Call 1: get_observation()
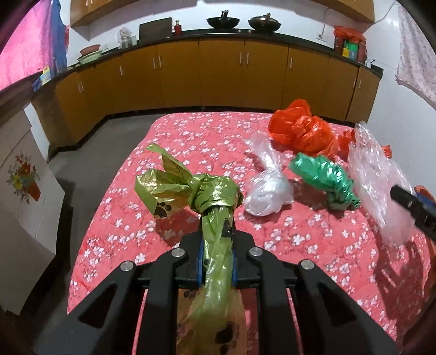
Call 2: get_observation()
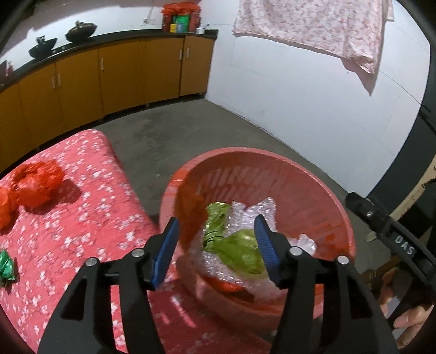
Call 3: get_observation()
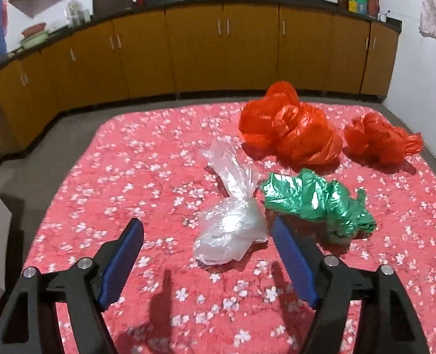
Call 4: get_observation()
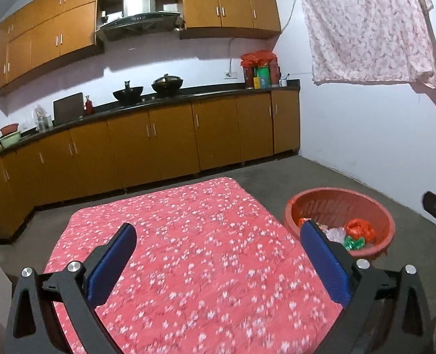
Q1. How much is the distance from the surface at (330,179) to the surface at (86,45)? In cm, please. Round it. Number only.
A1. 257

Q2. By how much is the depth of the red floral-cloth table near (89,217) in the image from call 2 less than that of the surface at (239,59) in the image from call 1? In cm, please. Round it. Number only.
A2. 100

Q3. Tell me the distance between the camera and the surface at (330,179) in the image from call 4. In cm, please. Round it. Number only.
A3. 153

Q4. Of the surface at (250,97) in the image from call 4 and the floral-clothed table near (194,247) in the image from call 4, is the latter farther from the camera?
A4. No.

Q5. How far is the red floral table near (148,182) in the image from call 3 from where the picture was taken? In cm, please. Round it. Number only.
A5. 21

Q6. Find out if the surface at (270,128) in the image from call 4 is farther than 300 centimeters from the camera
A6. No.

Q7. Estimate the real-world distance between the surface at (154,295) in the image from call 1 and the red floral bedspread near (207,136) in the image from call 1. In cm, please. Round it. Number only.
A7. 27

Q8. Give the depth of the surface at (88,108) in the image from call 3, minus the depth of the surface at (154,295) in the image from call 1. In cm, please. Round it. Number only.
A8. 150

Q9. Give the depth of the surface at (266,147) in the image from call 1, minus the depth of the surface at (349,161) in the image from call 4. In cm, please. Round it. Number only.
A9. -125

